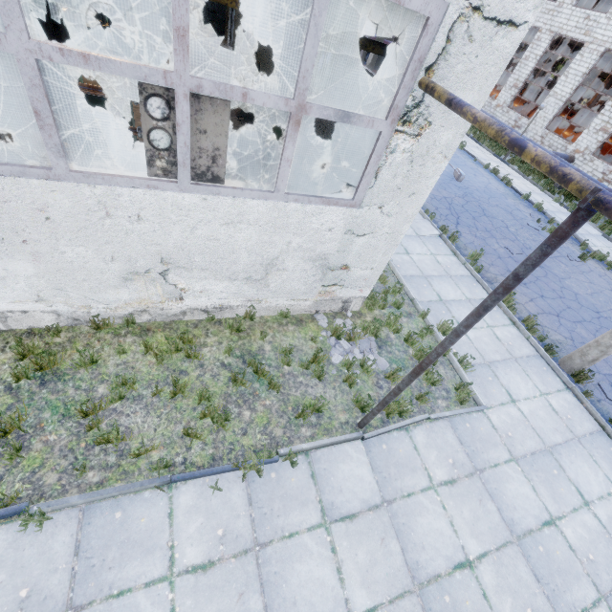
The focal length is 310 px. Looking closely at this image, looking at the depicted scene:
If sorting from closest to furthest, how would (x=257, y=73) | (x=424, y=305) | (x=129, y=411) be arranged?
(x=129, y=411)
(x=424, y=305)
(x=257, y=73)

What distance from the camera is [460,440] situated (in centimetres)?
581

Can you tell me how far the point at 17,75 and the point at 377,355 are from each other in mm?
6585

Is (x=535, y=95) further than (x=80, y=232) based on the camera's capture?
Yes

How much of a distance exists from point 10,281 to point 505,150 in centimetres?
2839

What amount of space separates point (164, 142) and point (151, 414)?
3807 mm

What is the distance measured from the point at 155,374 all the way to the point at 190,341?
0.79 meters

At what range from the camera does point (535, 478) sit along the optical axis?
5695mm

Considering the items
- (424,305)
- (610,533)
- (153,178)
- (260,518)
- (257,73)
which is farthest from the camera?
(257,73)

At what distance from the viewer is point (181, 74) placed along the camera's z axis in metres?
3.12

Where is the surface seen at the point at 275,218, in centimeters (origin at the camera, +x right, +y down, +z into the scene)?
(-46, -135, 472)

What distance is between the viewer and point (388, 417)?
5.63 m

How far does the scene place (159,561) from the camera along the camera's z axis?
11.9ft

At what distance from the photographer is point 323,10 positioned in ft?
9.98

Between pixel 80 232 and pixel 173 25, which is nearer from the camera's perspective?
pixel 173 25

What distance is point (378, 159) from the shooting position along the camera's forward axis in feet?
14.7

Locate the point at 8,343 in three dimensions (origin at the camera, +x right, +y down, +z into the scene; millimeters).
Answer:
(-4666, 592, 4793)

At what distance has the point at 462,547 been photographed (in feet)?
15.1

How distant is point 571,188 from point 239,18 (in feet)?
74.3

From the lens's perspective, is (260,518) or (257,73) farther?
(257,73)

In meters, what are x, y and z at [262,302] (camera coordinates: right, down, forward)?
(-0.88, -0.07, 6.18)

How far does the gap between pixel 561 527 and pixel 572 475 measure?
1197 mm

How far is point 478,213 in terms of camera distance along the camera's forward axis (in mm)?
13602
